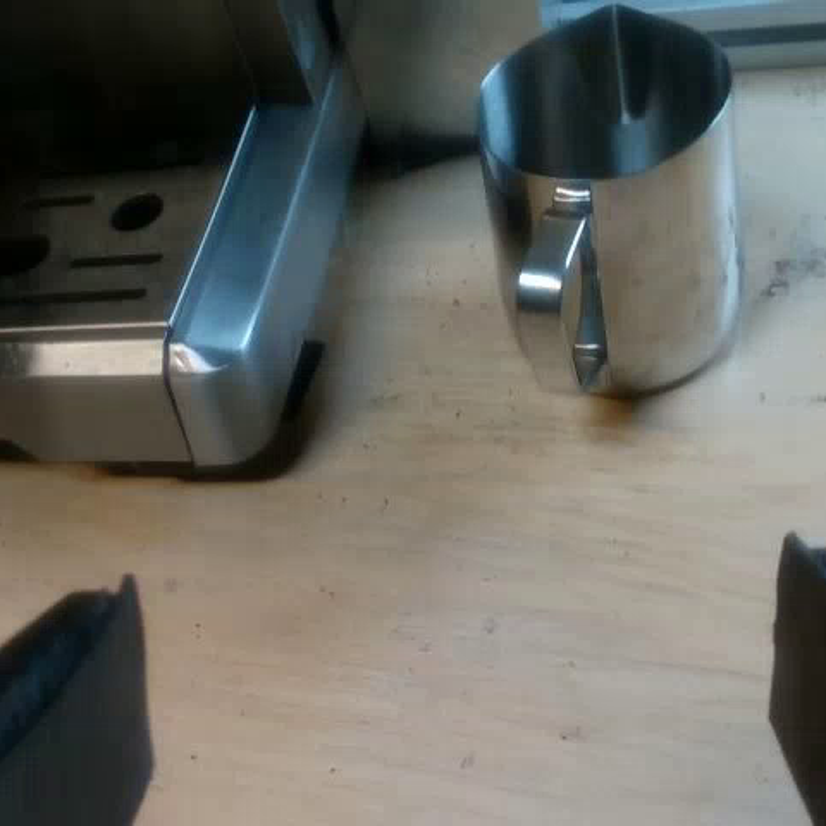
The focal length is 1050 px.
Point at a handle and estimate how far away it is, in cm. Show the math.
Location: (560, 319)
Endpoints: (547, 210), (568, 389)
Size in the image = √((568 - 547)² + (389 - 210)²) = 180 px
Real size ≈ 5.0 cm
Depth = focal length × real size / size in the image = 1050 × 5.0 / 180 = 29.2 cm
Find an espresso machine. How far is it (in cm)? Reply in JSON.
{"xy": [112, 179], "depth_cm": 37.2}
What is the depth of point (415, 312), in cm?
38.5
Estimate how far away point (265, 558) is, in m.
0.329
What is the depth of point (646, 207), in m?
0.278
